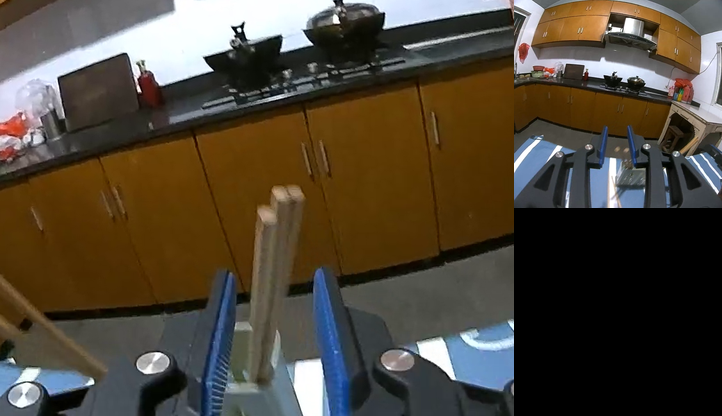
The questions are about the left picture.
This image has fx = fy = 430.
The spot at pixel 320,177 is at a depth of 1.4 m.
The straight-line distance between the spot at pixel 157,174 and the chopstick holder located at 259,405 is 1.3 m.
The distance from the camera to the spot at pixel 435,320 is 1.3 m.
